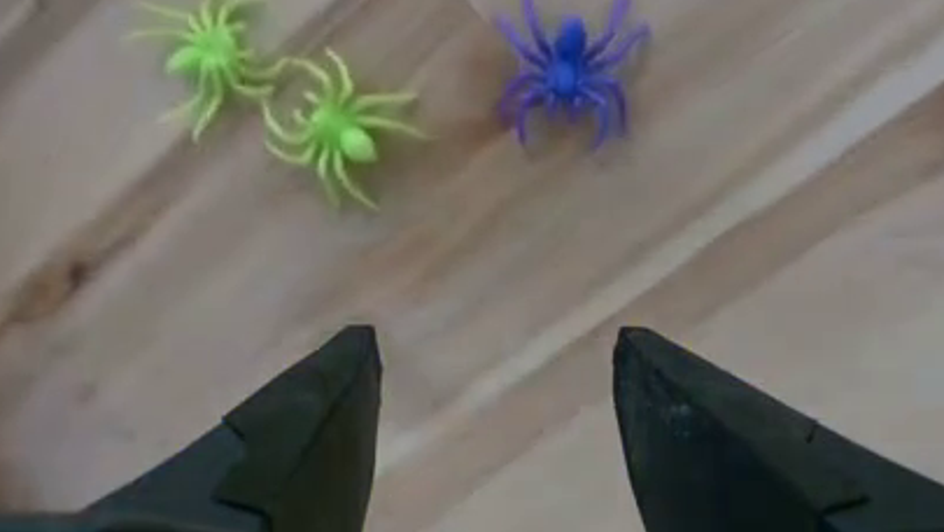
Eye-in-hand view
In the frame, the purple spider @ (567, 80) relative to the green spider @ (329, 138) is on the right.
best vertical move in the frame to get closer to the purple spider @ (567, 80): up
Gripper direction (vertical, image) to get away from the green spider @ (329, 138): down.
